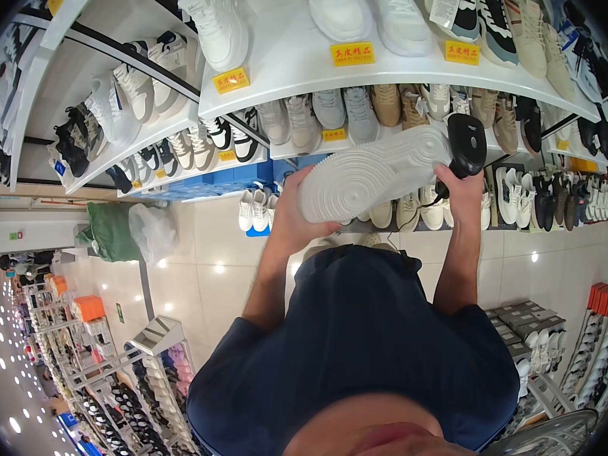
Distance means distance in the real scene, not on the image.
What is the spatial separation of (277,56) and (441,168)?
38.1cm

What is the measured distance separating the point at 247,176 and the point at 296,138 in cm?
60.1

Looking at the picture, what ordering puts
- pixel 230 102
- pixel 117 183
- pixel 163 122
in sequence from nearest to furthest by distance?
pixel 230 102, pixel 163 122, pixel 117 183

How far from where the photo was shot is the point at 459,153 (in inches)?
10.47

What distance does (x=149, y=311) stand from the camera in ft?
6.921

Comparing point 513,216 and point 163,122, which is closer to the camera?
point 163,122

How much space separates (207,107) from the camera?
43.4 centimetres

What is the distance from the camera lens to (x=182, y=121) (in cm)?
45.1

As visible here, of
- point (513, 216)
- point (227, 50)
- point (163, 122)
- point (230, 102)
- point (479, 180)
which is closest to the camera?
point (479, 180)

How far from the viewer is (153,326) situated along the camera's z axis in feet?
6.644

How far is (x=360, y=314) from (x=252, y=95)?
42.3 centimetres

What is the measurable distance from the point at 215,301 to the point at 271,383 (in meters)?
1.836

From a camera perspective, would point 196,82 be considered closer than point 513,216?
Yes

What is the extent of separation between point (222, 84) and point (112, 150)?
53.8 cm

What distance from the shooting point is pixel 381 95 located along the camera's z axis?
603mm

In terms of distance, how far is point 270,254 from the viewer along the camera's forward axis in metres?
0.375

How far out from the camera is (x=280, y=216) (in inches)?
14.46

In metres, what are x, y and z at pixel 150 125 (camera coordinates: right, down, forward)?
(-0.406, -0.276, 0.479)

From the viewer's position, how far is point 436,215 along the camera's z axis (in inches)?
34.55

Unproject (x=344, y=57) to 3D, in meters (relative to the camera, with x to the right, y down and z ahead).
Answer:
(0.072, -0.301, 0.326)

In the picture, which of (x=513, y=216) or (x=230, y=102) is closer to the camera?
(x=230, y=102)

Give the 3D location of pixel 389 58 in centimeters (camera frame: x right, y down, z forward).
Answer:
(15.7, -30.9, 32.2)

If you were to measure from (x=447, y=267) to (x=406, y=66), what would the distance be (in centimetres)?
38.2
